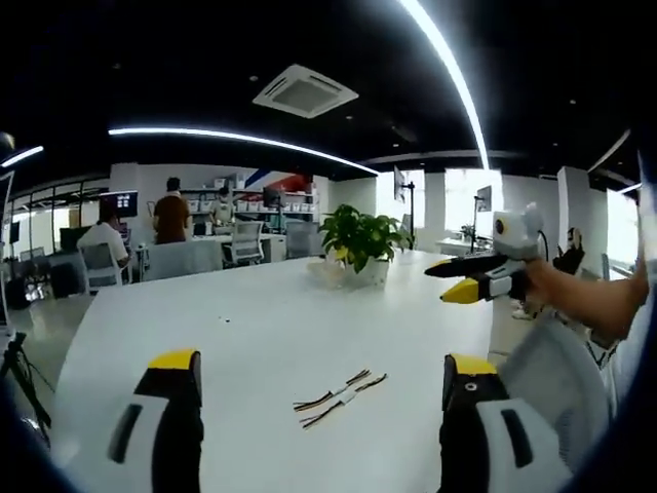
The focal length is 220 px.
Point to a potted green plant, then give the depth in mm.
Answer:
(361,244), 839 mm

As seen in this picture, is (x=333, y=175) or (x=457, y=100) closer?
(x=457, y=100)

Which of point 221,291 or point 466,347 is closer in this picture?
point 466,347

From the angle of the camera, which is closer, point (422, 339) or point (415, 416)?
point (415, 416)

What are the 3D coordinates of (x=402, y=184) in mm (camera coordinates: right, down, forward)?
(889, -827, 2329)

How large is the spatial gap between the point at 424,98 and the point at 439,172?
9.999 feet

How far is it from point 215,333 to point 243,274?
602 mm

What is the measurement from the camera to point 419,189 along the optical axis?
528.9 centimetres

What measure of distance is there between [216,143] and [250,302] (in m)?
4.994

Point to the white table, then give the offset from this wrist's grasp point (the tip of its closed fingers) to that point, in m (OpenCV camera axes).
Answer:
(257, 318), offset (-0.191, 0.126, 0.443)

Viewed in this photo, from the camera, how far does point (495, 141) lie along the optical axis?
289.2 cm

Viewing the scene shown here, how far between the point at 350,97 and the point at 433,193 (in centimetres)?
370.8

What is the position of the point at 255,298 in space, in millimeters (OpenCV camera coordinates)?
(-252, 151, 728)

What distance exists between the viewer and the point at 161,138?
10.294 feet

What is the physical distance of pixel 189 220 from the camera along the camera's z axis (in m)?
2.241

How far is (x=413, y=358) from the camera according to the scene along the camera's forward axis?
387 mm

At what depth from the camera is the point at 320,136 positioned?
4051 millimetres

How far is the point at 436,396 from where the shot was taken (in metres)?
0.268

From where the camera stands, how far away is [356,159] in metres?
5.551
